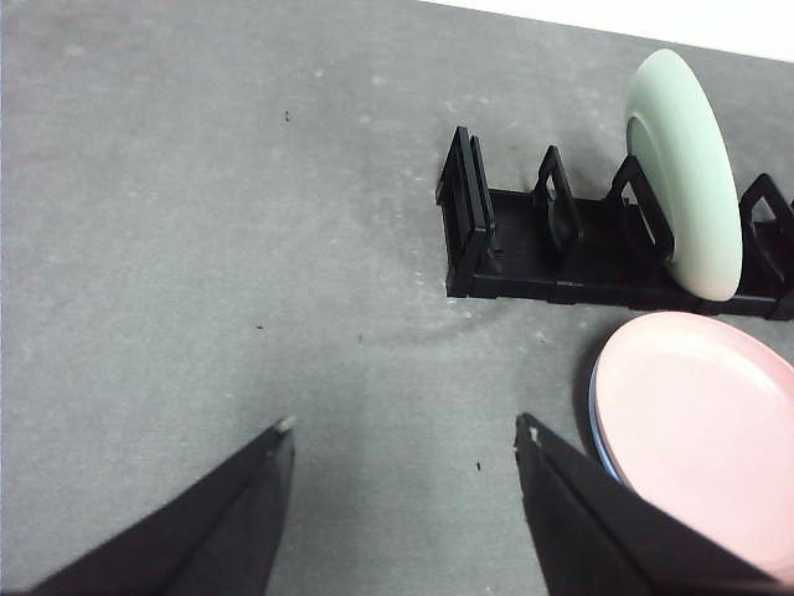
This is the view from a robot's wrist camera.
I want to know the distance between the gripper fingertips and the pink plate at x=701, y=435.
Approx. 0.371 m.
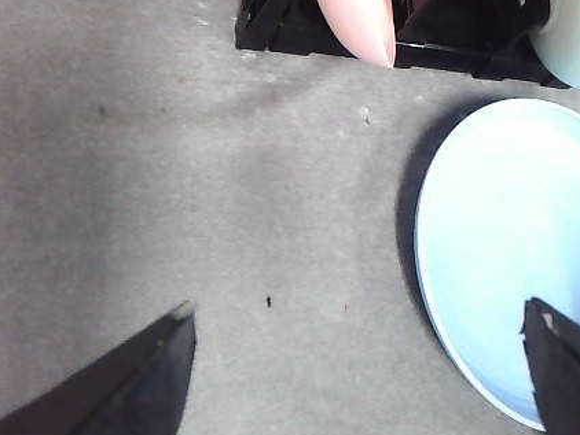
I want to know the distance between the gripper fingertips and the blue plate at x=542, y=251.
Approx. 0.302 m.
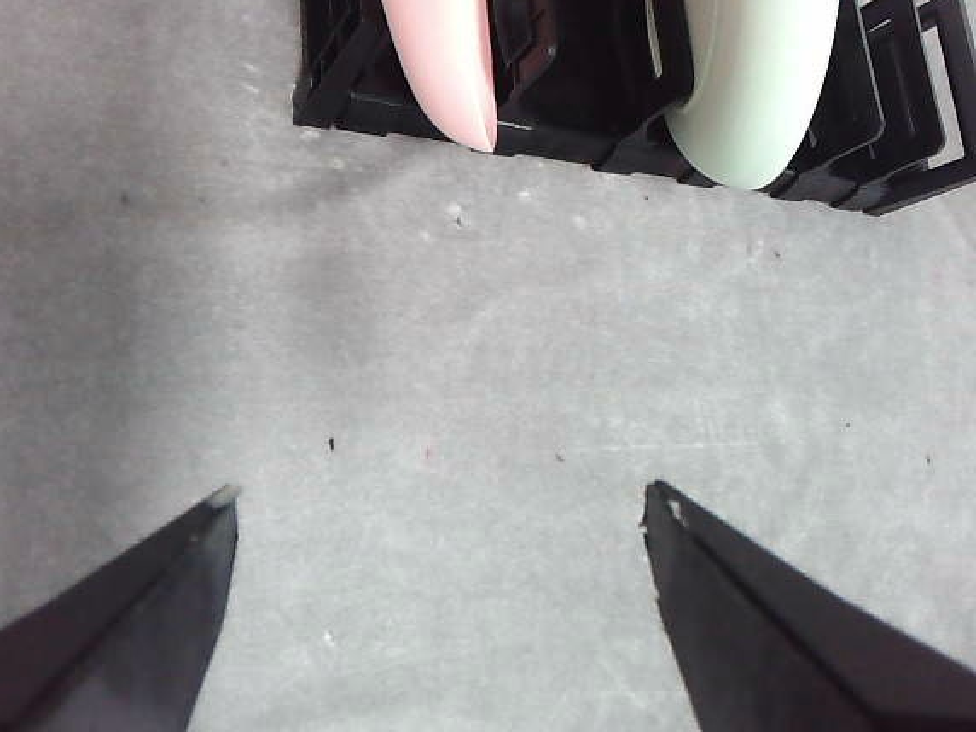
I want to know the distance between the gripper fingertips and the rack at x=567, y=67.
Approx. 0.323 m.
